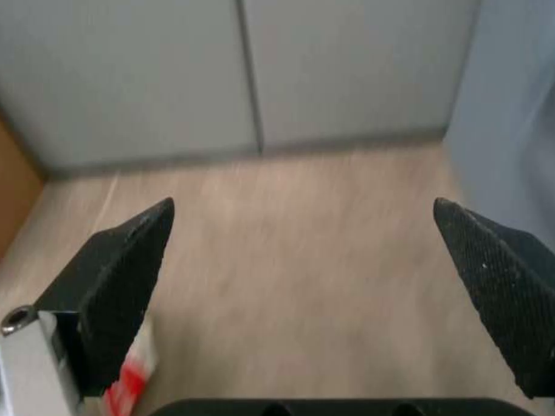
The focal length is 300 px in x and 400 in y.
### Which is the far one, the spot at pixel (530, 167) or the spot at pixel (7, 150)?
the spot at pixel (7, 150)

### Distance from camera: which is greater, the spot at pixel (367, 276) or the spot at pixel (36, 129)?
the spot at pixel (36, 129)

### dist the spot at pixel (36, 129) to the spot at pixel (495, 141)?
approximately 93.1 centimeters

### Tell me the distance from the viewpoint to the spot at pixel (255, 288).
approximately 49.2 centimeters

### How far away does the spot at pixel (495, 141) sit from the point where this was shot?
approximately 45.4 centimeters

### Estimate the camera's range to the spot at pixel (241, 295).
approximately 48.9 centimeters

